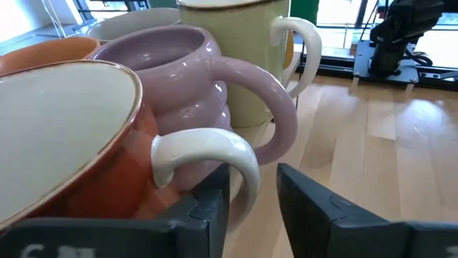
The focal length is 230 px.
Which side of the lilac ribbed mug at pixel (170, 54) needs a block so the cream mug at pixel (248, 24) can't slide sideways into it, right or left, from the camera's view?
right
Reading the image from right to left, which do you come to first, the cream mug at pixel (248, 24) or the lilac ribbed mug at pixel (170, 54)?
the cream mug
